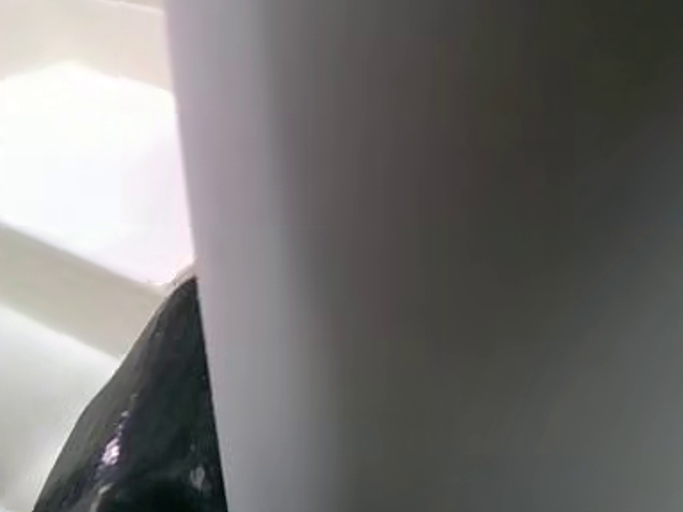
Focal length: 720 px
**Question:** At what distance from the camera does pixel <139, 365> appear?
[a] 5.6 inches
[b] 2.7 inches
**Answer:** b

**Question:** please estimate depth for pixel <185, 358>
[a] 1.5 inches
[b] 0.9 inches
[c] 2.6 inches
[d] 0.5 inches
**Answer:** c

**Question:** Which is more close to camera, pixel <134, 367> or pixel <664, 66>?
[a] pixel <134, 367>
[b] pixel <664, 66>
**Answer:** b

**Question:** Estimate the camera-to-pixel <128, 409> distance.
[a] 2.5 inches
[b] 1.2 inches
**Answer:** a

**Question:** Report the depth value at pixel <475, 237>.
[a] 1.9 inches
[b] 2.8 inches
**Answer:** a

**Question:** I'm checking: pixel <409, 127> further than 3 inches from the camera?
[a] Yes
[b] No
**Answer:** b

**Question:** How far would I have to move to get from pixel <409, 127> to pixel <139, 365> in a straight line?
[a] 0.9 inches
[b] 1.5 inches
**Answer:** b

